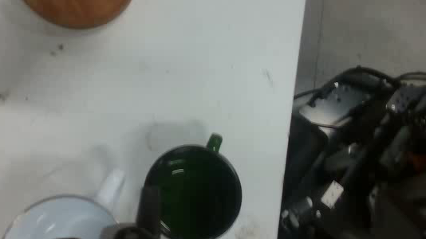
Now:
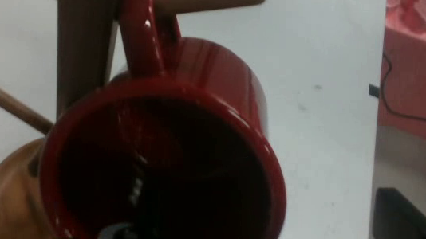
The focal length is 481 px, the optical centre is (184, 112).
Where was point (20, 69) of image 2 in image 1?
out of view
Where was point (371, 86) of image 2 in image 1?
out of view
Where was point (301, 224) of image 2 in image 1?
out of view
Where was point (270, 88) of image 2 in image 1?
out of view
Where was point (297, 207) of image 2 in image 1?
out of view
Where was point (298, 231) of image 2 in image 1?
out of view
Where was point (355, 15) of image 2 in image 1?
out of view
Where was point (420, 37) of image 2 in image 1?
out of view
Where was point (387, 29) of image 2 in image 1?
out of view
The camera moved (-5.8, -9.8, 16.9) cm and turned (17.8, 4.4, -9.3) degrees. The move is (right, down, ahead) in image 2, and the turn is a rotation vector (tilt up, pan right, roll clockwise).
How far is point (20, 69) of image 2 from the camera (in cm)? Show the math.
Match in image 1: out of view, so can't triangulate
Depth ≈ 50.5 cm
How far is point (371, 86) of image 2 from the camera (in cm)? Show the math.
Match in image 1: out of view, so can't triangulate
Depth ≈ 60.9 cm
